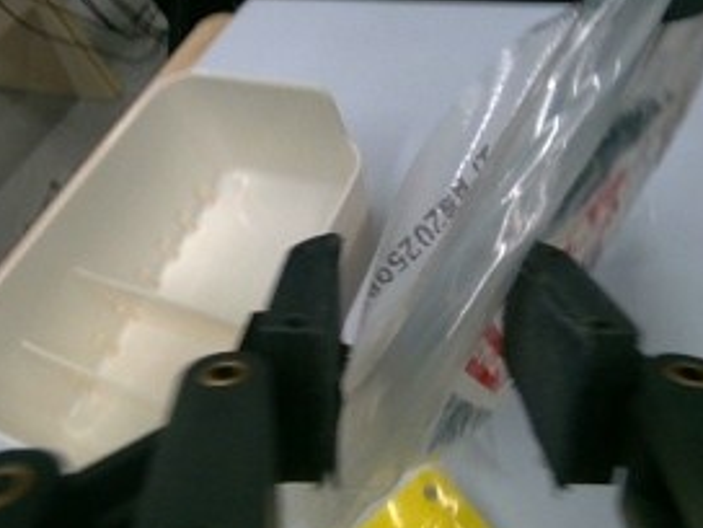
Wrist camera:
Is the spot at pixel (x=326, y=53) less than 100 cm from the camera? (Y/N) Y
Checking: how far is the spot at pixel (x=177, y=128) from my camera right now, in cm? 37.8
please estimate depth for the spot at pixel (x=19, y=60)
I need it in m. 1.663
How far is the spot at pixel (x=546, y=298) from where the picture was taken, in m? 0.082
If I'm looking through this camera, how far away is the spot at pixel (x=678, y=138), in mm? 351
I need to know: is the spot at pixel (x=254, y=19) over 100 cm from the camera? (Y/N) N
